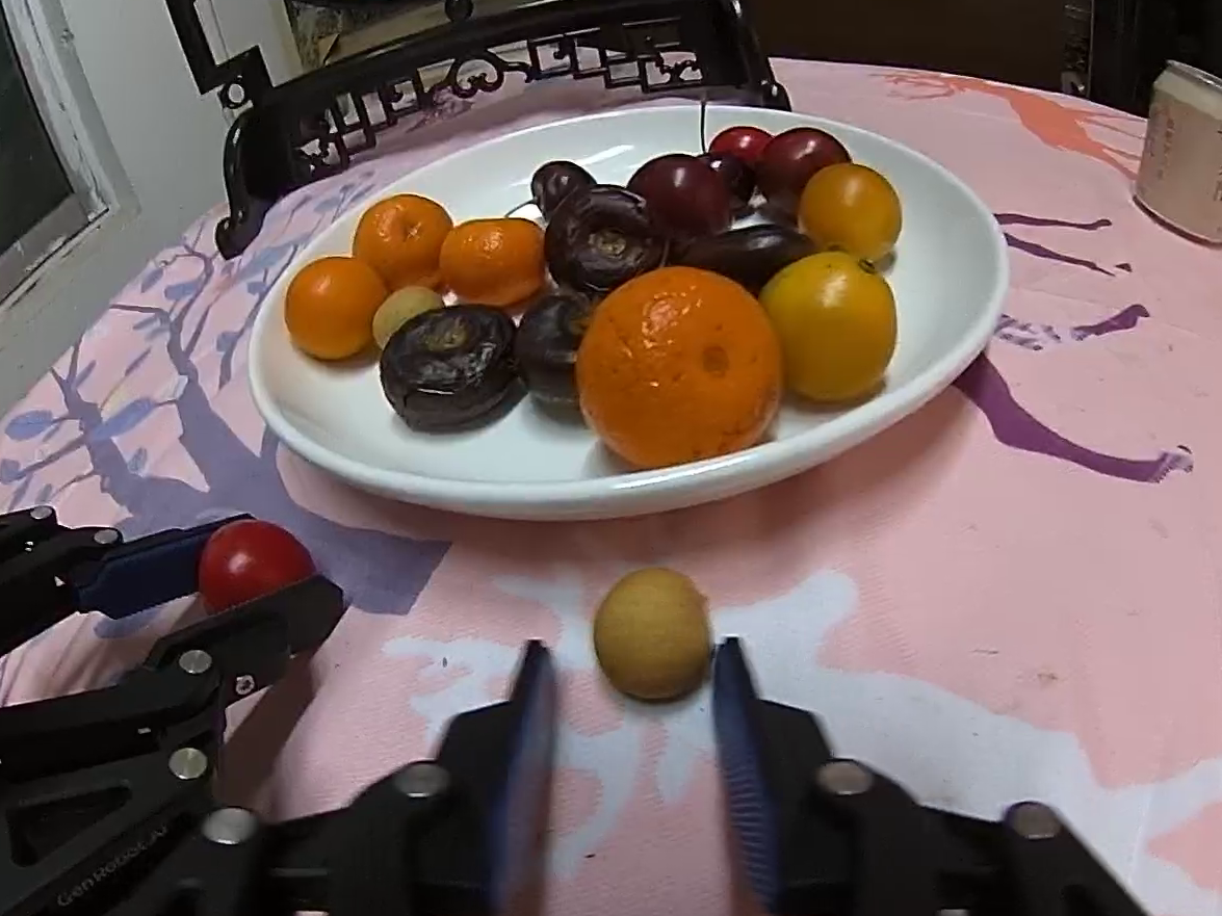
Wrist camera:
Which side of the red cherry tomato near (252, 561) needs a block so the chestnut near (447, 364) can't slide sideways into it, left or right, from the camera's view?
right
Would the red cherry tomato near (252, 561) have a bigger row number than the chestnut in an image array where row 0 is the top?
yes
Suppose the robot picks up the red cherry tomato near (252, 561), then the tan round fruit near (650, 623). Which way does its hand move between the picks, left or right?
right
If the chestnut slid into the tan round fruit near (650, 623), which way would the tan round fruit near (650, 623) get knocked from the camera's view, right or left?
right
With scissors working up from the picture's bottom, which of the tan round fruit near (650, 623) or the chestnut do they reach first?
the tan round fruit
